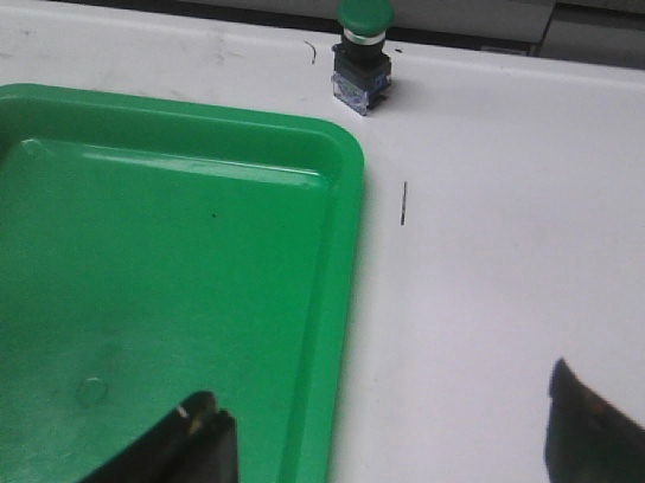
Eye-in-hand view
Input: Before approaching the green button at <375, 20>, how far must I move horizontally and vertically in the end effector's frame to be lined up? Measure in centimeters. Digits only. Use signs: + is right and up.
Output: (-1, 9)
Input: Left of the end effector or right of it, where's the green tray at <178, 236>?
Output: left
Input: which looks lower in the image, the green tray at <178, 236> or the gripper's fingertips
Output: The gripper's fingertips
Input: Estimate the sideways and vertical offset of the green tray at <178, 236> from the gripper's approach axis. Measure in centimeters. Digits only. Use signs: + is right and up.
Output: (-13, -4)
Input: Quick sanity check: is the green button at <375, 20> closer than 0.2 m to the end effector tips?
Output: No
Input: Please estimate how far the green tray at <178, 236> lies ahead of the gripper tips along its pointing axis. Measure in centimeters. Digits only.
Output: 26
